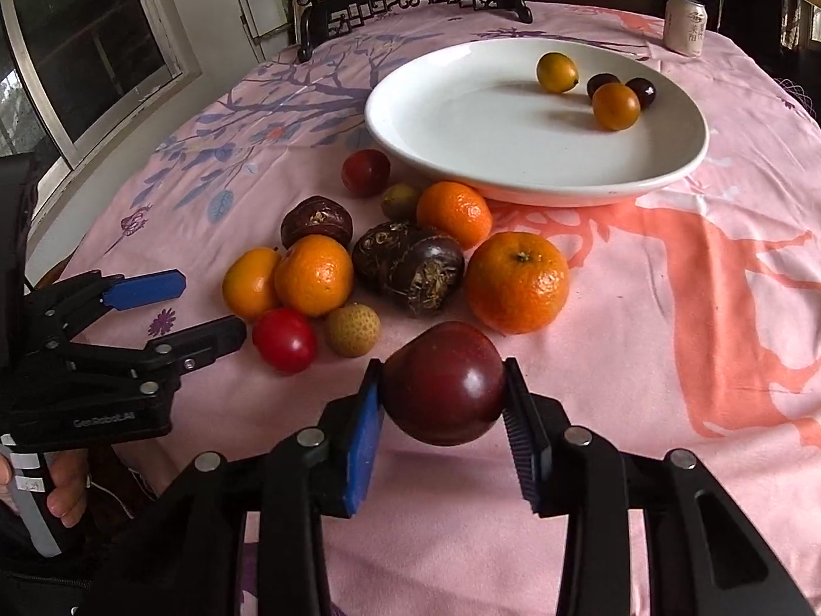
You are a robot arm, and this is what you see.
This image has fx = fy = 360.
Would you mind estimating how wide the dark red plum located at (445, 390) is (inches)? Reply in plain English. For the dark red plum located at (445, 390), the width is 1.5 inches.
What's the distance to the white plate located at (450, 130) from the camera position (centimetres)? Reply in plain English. Seen from the camera, the white plate located at (450, 130) lies at a depth of 25.3 centimetres.
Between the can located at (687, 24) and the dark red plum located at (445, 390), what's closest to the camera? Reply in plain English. Weighing the can located at (687, 24) against the dark red plum located at (445, 390) for camera distance, the nearer is the dark red plum.
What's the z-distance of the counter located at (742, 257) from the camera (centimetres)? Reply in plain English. Looking through the camera, the counter located at (742, 257) is about 15.8 centimetres away.
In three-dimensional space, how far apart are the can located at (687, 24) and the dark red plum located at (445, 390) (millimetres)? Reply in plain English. A straight line from the can located at (687, 24) to the dark red plum located at (445, 390) would be 559 millimetres long.
